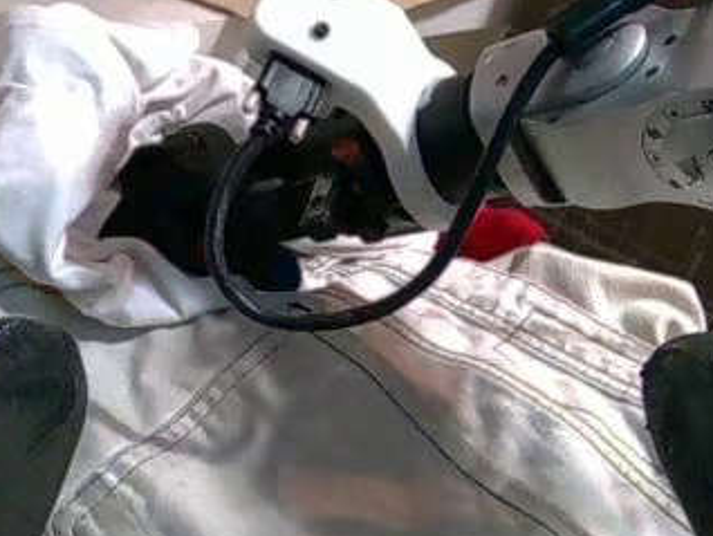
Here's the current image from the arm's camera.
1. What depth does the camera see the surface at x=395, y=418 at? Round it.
About 0.32 m.
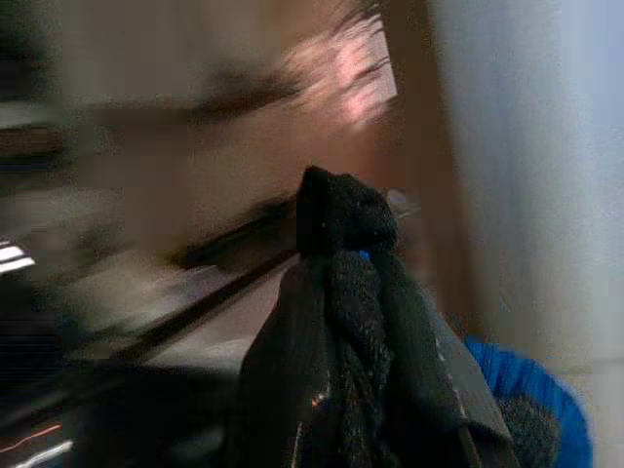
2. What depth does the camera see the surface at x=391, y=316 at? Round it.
About 0.07 m.
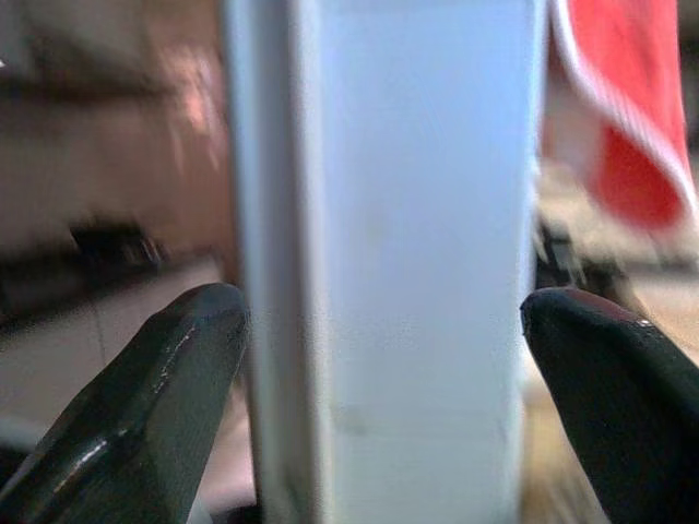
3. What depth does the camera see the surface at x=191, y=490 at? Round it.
About 0.07 m.
